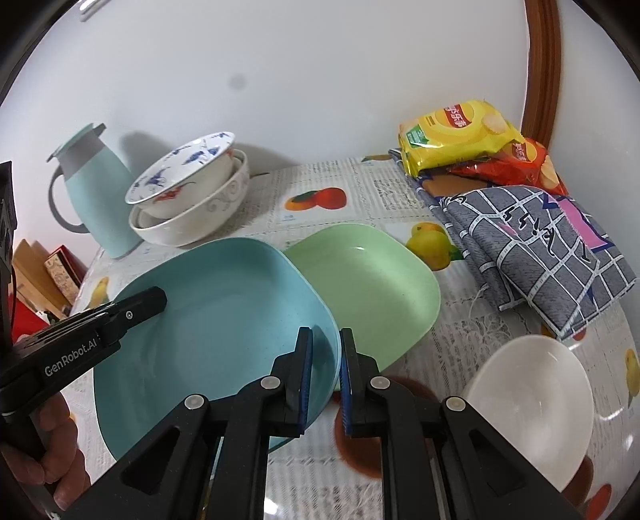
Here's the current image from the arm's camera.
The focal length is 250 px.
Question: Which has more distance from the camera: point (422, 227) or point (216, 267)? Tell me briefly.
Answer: Comparing point (216, 267) with point (422, 227), the object at greater depth is point (422, 227).

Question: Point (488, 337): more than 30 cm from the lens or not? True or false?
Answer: false

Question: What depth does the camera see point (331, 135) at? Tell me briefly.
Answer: From the viewpoint of this photo, point (331, 135) is 38 cm away.

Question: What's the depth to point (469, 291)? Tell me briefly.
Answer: The camera is separated from point (469, 291) by 21 cm.

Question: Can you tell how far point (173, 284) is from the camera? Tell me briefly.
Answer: The range from the camera to point (173, 284) is 16 cm.

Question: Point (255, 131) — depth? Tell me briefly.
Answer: Along the camera's viewing axis, point (255, 131) is 36 cm out.

